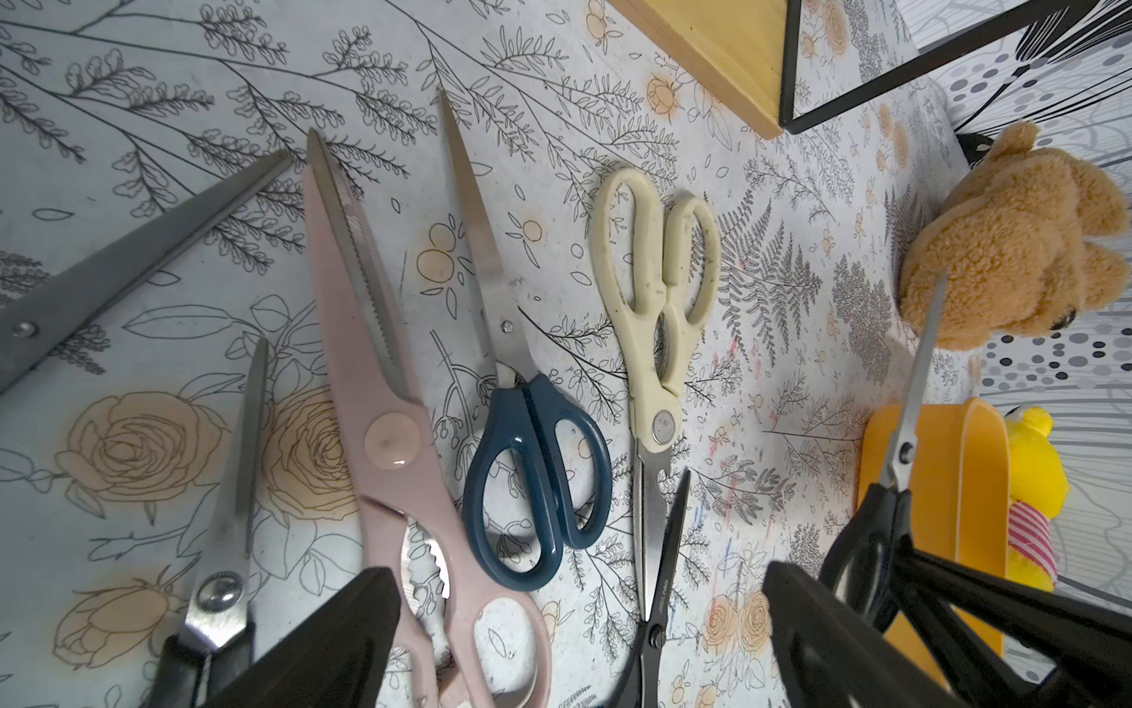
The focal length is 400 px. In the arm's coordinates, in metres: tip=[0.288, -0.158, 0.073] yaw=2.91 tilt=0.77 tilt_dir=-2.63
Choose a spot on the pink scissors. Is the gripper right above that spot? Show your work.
Pink scissors: pixel (391, 442)
Where the gripper would land: (489, 518)
Offset right in the image ≈ -0.030 m
Offset up in the image ≈ 0.027 m
Image right, in the arm's axes = (cos(yaw), sin(yaw)) = (cos(2.91), sin(2.91)) = (-0.973, 0.230)
Image up, in the arm's axes = (-sin(yaw), cos(yaw)) = (-0.230, -0.973)
Move = offset right × image right + offset up × image up = -0.030 × (-0.973, 0.230) + 0.027 × (-0.230, -0.973) = (0.023, -0.033) m
New position = tip + move = (0.288, -0.158) + (0.023, -0.033) = (0.311, -0.191) m
Length of the move = √(0.023² + (-0.033)²) = 0.040 m
Lined up (within 0.02 m)? 0.040 ≥ 0.02, so no
